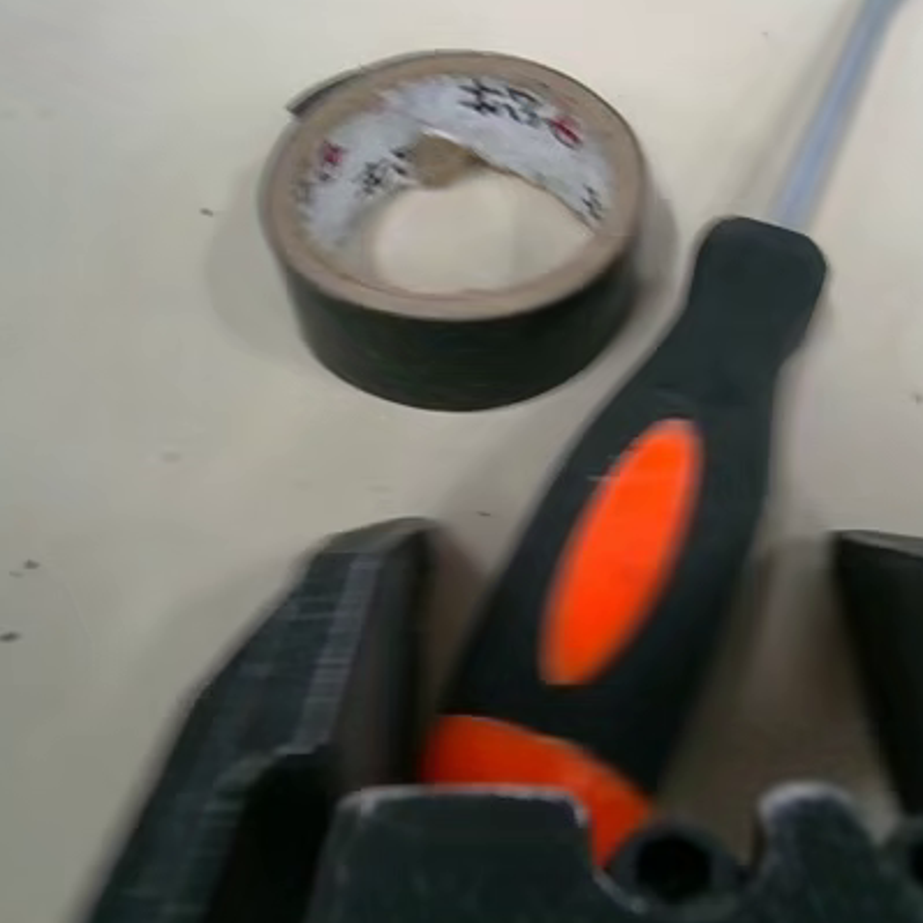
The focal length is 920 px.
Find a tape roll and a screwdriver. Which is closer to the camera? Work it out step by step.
Tape roll: pixel (456, 220), depth ~ 13.2 cm
Screwdriver: pixel (641, 558), depth ~ 9.6 cm
Comparison: 9.6 < 13.2
Closer: screwdriver
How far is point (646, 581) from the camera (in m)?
0.095
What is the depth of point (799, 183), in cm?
13.8
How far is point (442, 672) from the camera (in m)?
0.099
